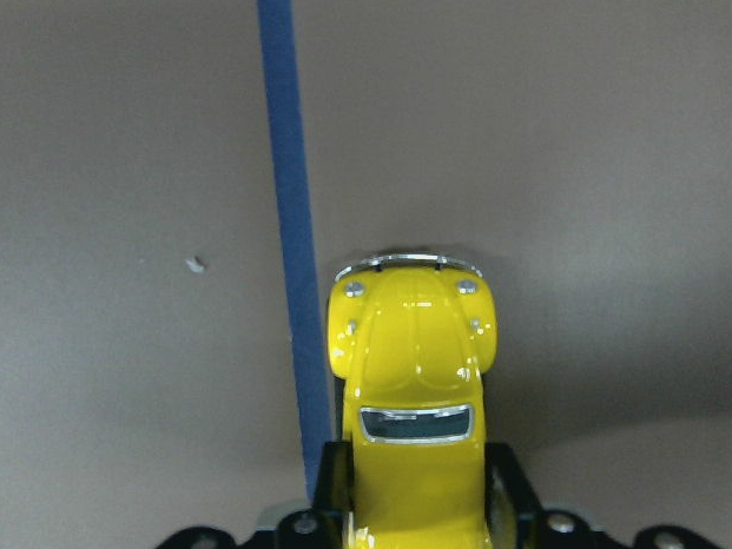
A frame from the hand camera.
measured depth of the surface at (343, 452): 14.7 cm
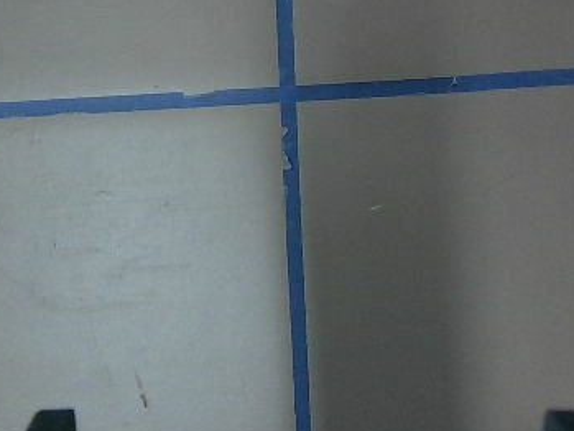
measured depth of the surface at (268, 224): 48.0 cm
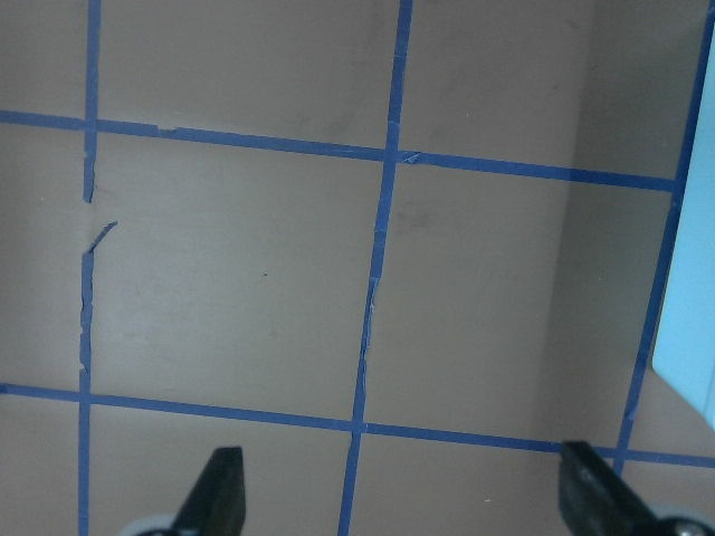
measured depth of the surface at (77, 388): 46.3 cm
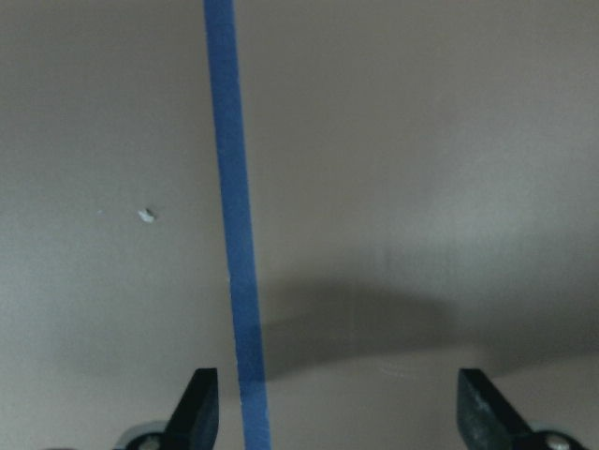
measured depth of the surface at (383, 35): 15.0 cm
